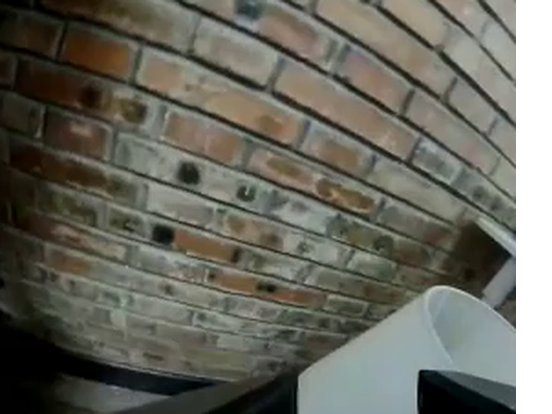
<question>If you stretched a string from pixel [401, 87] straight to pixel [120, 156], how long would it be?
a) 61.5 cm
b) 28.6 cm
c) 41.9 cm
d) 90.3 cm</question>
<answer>c</answer>
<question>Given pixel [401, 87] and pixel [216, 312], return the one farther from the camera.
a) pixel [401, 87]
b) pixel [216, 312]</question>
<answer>b</answer>
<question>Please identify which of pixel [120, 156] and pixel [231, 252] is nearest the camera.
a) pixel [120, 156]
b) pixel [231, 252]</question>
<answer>a</answer>
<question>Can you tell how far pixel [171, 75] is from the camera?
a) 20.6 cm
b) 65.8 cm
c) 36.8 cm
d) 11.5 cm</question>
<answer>c</answer>
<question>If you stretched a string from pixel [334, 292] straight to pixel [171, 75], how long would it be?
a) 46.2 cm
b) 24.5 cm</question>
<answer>a</answer>
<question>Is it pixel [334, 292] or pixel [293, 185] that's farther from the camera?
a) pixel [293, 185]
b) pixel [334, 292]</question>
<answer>b</answer>
